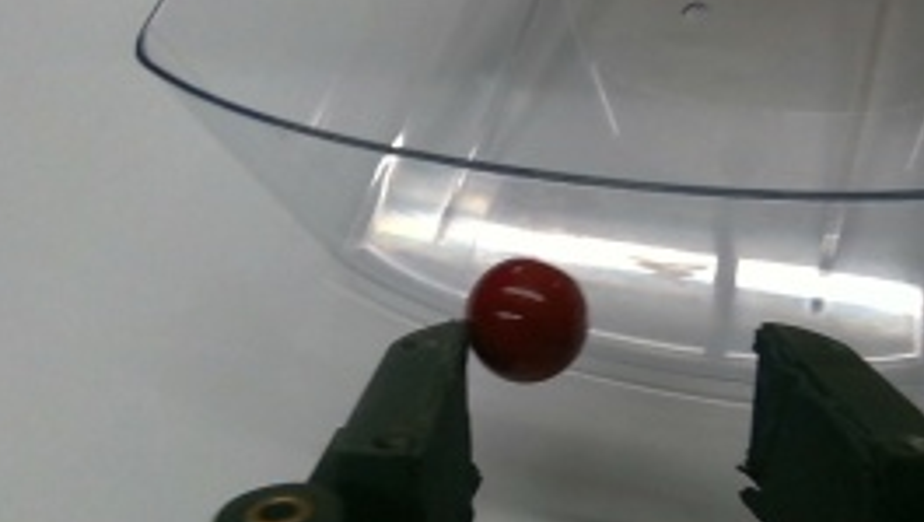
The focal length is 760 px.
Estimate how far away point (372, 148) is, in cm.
17.9
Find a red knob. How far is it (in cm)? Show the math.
Position in the image: (530, 320)
Opposite edges: (526, 257), (526, 383)
Span in pixels = 383 − 257 = 126 px
Physical span ≈ 1.5 cm
Depth = focal length × physical span ÷ span in pixels = 760 × 1.5 ÷ 126 = 9.0 cm
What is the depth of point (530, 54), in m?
0.189
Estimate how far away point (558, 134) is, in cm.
17.2
